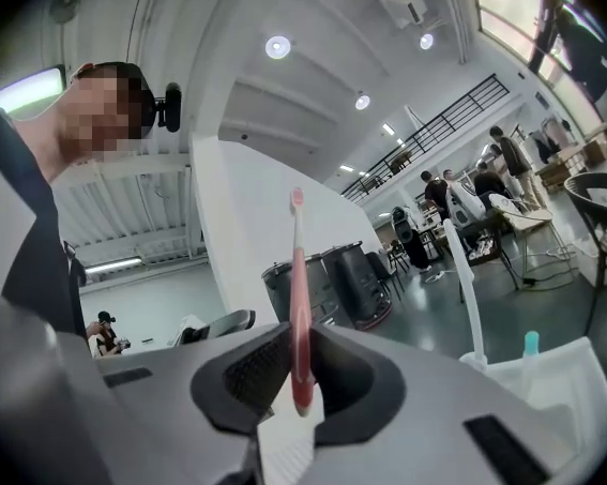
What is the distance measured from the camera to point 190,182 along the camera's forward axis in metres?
1.622

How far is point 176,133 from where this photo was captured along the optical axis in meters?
1.191

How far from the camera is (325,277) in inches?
57.76

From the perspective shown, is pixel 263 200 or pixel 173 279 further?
pixel 173 279

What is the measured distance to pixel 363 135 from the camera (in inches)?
229.08

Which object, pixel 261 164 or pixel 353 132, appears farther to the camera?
pixel 353 132

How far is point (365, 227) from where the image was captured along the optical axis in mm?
3932

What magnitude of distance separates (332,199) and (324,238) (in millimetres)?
1260

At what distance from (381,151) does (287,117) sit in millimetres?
4733

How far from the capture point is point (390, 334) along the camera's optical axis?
4.277ft

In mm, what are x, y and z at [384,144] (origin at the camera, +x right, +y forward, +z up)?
(3881, 6612, 4742)

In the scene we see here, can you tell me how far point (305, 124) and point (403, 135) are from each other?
4.343 meters

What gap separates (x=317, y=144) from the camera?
21.657 feet

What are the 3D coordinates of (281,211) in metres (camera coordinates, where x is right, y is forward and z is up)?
(-0.352, 2.491, 0.487)

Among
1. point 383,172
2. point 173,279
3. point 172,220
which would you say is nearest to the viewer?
point 172,220

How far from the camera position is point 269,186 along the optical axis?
260.4 cm

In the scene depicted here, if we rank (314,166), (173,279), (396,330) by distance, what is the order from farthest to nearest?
(314,166) → (173,279) → (396,330)

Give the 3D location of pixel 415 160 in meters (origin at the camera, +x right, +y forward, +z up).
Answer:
(3.663, 4.353, 2.720)

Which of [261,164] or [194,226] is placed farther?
[261,164]

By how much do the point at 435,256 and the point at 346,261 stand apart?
2.782m

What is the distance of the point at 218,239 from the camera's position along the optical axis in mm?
926

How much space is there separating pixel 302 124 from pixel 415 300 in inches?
261.30

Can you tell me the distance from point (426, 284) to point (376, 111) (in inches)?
260.23
